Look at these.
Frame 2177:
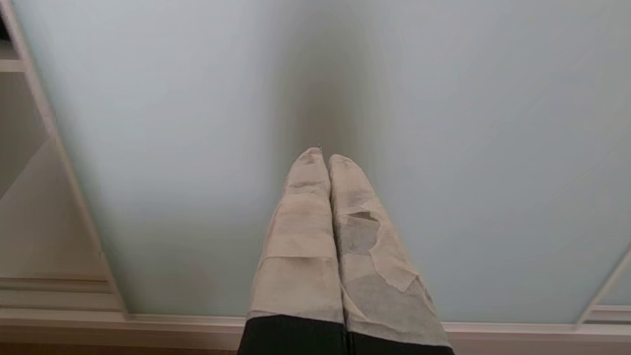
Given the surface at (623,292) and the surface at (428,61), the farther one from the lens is the surface at (623,292).
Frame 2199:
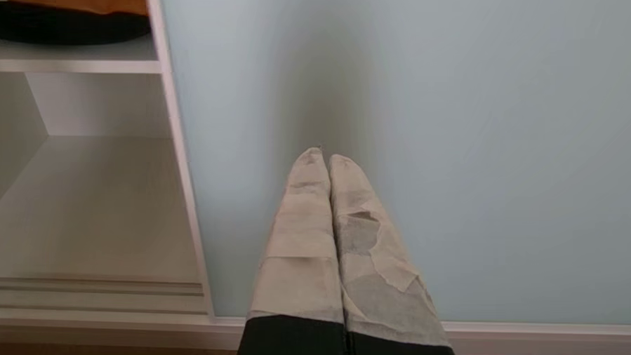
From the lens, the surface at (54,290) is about 805 millimetres away.
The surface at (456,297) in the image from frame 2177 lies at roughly 775 millimetres from the camera.
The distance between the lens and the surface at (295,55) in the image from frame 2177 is 482 millimetres.
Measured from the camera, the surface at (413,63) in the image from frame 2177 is 495 millimetres away.
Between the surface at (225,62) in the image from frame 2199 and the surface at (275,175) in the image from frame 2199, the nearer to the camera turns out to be the surface at (225,62) in the image from frame 2199.
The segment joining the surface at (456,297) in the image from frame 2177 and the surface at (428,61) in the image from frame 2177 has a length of 442 millimetres.
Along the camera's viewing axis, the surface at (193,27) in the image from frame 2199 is 460 millimetres out.
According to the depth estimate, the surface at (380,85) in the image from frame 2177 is 508 millimetres from the camera.
